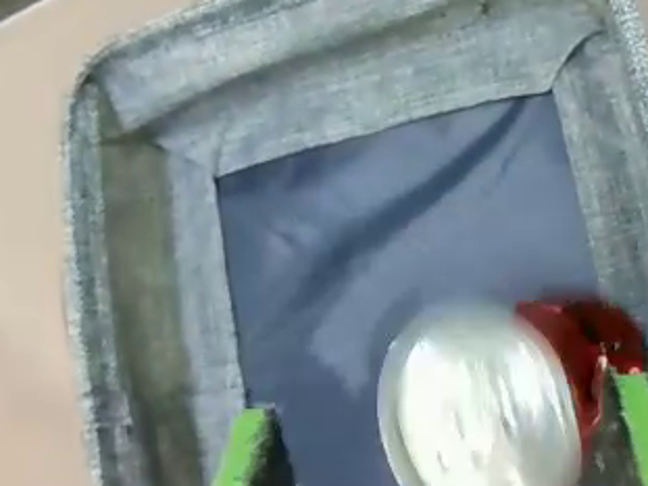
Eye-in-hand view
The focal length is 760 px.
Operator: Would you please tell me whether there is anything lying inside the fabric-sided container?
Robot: Yes, there is.
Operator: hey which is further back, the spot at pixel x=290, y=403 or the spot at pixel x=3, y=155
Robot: The spot at pixel x=3, y=155.
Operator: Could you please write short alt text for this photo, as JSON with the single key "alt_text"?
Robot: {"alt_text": "A blurry view from above of a grey fabric bin with a dark blue base, holding a rounded silvery-white object and a shiny red object near a gripper."}
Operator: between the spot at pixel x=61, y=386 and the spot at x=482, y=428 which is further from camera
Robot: The spot at pixel x=61, y=386.
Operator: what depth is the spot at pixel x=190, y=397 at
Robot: 13.2 in.
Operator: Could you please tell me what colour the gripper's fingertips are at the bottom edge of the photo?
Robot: The gripper's fingertips are bright green.
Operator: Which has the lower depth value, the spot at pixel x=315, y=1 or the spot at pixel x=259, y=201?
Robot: The spot at pixel x=315, y=1.
